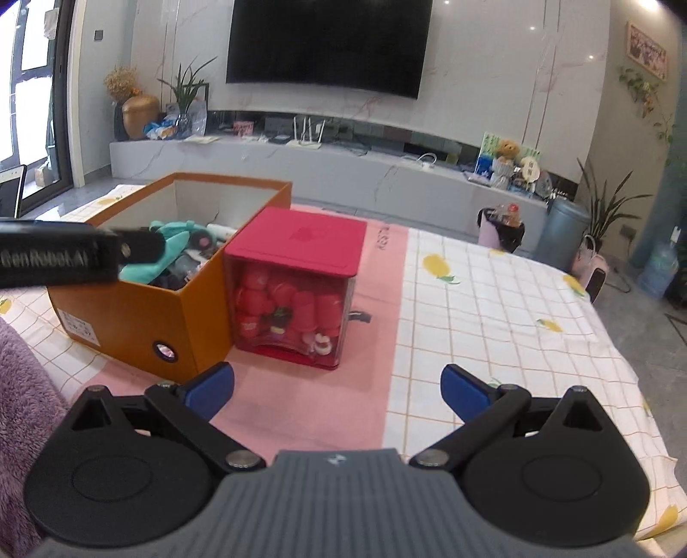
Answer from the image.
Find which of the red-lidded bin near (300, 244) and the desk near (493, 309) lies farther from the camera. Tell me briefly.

Looks like the desk.

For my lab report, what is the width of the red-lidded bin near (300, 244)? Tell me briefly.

4.6 inches wide.

